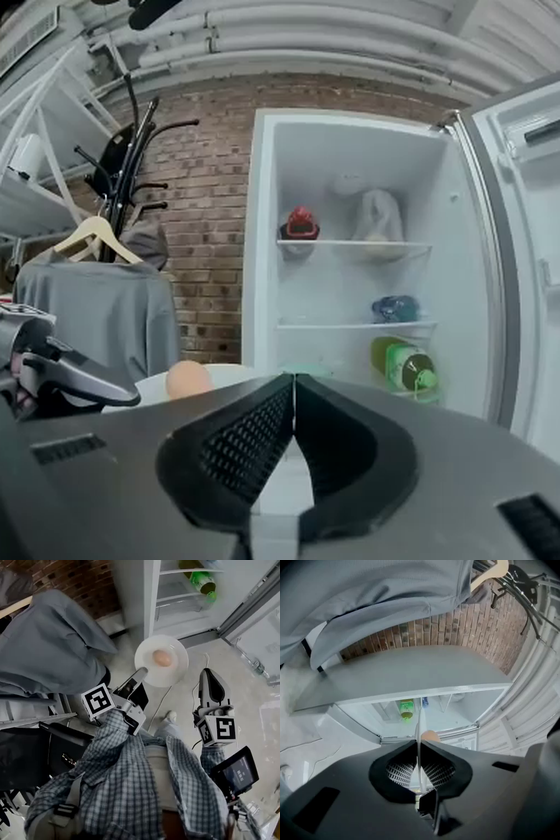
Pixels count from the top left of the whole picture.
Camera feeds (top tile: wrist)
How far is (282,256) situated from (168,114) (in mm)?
1275

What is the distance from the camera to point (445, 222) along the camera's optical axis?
1.384ft

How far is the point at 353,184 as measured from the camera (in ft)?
1.879

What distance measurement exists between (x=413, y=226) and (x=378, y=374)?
0.469 meters

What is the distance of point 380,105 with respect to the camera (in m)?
1.015

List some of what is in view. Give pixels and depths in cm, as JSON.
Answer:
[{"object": "pale bag", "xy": [375, 217], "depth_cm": 60.3}]

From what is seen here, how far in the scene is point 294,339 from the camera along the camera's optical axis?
2.432 feet

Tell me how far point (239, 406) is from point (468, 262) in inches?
19.87

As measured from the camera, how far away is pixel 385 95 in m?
1.029

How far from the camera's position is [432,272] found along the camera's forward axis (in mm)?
482

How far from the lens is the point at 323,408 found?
8.4cm

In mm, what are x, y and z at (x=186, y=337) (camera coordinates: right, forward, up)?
(-416, 912, -256)

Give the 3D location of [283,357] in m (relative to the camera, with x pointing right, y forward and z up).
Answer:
(0.011, 0.734, -0.272)

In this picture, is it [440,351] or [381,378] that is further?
[381,378]

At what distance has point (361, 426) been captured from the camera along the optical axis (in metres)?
0.061

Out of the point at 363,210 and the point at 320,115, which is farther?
the point at 363,210

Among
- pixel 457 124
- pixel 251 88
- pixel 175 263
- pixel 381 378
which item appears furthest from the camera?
pixel 251 88

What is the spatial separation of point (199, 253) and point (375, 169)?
0.786m
